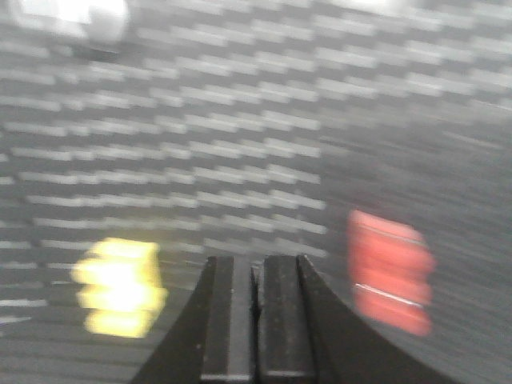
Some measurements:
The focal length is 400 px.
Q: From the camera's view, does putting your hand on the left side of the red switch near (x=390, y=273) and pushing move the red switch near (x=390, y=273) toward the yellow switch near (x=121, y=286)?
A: No.
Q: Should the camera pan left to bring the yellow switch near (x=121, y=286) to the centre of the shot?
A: Yes.
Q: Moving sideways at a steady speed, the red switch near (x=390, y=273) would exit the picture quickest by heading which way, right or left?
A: Right.
